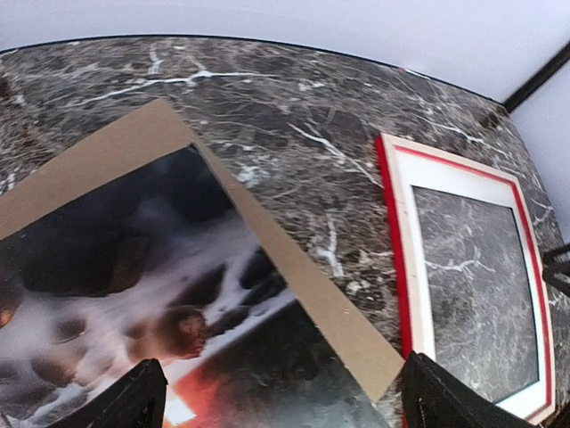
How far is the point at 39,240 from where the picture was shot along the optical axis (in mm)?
228

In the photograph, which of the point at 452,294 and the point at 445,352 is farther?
the point at 452,294

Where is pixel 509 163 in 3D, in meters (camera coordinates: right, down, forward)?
(0.488, -0.108, 0.507)

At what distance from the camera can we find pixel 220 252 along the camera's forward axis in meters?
0.275

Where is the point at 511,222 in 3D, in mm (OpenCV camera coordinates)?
(412, 13, 429)

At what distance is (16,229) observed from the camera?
223mm

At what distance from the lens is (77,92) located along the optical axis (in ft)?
0.994

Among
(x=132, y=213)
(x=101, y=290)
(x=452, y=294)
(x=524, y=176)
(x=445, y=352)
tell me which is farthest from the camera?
(x=524, y=176)

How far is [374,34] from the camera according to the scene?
45.5cm

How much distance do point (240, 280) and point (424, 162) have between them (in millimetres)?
302

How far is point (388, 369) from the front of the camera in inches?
10.55

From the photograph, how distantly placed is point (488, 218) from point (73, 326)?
1.837 feet

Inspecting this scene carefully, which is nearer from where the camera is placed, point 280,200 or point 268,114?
point 280,200

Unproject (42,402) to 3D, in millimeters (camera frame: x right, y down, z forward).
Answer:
(-203, 161, 174)

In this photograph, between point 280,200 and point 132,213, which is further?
point 280,200

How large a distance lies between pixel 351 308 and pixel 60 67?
18.58 inches

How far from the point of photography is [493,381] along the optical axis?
0.978ft

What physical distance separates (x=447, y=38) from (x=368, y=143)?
1.089 ft

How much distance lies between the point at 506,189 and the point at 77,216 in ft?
2.106

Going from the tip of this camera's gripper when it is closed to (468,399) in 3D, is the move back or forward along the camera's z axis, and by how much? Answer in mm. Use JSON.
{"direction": "back", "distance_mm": 35}

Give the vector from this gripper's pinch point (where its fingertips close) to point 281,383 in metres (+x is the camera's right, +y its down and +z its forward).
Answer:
(0.002, 0.094, 0.148)

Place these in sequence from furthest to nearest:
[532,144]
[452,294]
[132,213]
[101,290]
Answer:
1. [532,144]
2. [452,294]
3. [132,213]
4. [101,290]

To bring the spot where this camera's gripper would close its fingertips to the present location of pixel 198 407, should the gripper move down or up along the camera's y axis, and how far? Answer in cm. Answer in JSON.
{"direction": "down", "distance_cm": 10.6}

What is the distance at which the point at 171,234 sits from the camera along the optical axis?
0.270m

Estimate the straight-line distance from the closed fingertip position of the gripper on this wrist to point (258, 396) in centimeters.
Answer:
17.4

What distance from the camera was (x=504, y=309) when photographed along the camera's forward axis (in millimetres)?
349

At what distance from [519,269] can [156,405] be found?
54.0 centimetres
